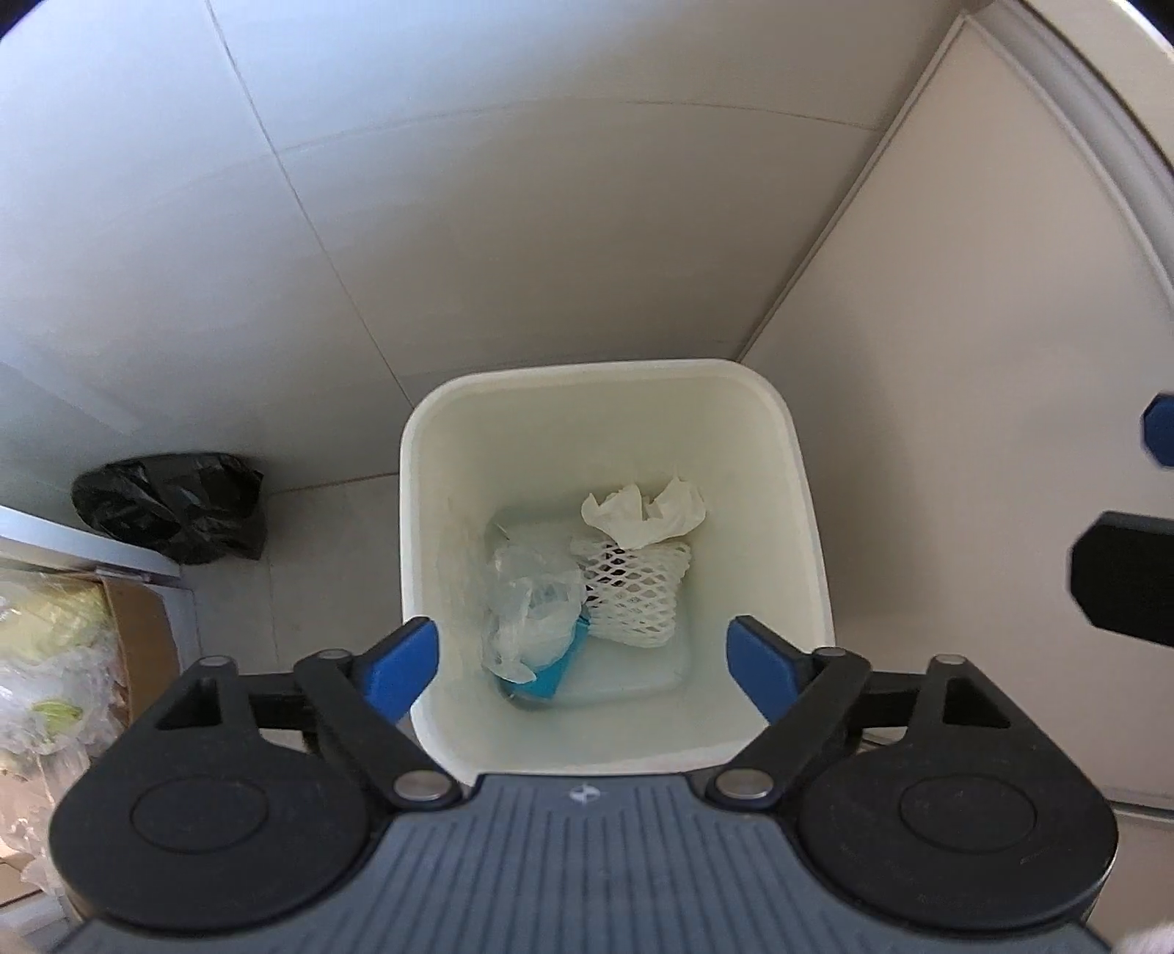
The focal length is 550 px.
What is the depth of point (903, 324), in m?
0.289
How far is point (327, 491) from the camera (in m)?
0.678
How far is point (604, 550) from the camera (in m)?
0.449
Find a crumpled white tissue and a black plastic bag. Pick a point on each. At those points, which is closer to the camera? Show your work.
Crumpled white tissue: at (646, 509), depth ≈ 43.9 cm
Black plastic bag: at (172, 505), depth ≈ 49.5 cm
Compare the depths: 43.9 < 49.5
Closer: crumpled white tissue
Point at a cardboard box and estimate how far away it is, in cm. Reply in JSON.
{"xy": [139, 630], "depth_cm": 47.5}
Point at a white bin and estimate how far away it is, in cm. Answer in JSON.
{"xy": [799, 514], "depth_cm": 28.6}
